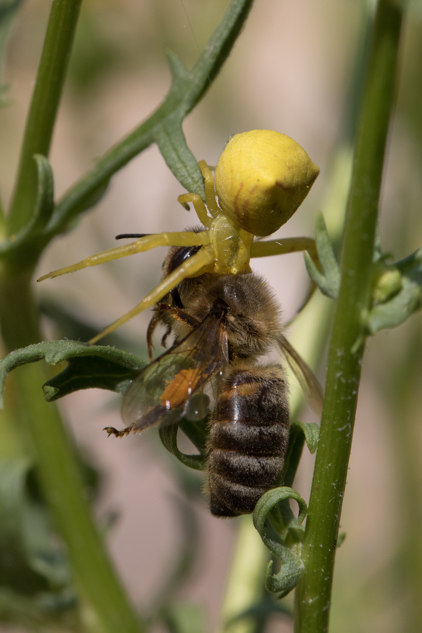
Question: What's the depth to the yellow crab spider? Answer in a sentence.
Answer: From where the picture was taken, the yellow crab spider is about 5.0 cm away.

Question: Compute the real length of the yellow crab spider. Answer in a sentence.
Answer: The maximum extent of the yellow crab spider is roughly 1.4 cm.

